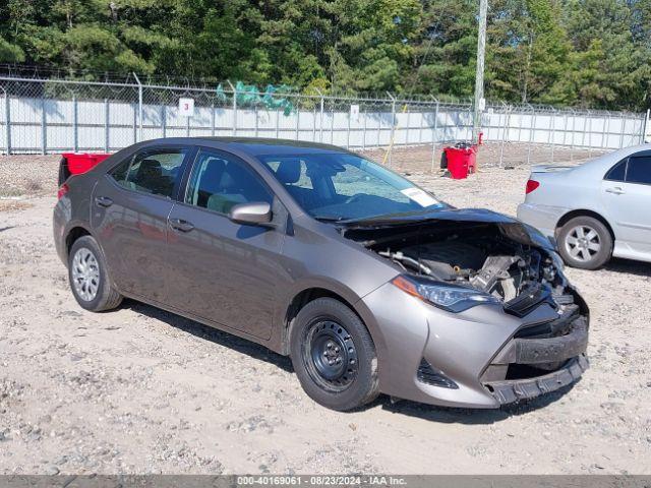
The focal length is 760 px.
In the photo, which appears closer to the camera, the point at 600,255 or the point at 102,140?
the point at 600,255

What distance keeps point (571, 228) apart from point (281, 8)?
34.1 meters

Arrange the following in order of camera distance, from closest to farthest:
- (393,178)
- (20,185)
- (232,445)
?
(232,445) < (393,178) < (20,185)

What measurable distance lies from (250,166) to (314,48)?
4051 cm

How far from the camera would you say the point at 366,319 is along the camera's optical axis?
4422 millimetres

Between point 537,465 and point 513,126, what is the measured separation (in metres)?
46.0

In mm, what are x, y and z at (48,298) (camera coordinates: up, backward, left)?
(-509, -7094, 2593)

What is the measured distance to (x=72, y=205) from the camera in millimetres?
6641

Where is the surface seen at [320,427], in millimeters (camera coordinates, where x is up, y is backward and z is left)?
(-1089, -4496, 27)

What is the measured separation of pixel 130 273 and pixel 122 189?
28.2 inches

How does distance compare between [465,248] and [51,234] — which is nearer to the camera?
[465,248]

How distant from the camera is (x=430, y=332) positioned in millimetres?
4266

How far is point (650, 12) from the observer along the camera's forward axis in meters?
77.2

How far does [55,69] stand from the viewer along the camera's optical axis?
30109 mm

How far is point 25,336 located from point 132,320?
866 millimetres

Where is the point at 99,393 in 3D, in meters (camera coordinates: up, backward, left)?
(-0.97, -4.89, 1.46)

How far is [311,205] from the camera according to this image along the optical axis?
203 inches

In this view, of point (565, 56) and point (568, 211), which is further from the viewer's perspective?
point (565, 56)

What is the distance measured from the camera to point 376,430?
4.49 meters

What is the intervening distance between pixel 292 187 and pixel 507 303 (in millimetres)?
1656

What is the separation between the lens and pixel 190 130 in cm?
2838

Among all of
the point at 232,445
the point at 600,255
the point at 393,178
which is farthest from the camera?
the point at 600,255

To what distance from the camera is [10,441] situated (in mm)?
4211
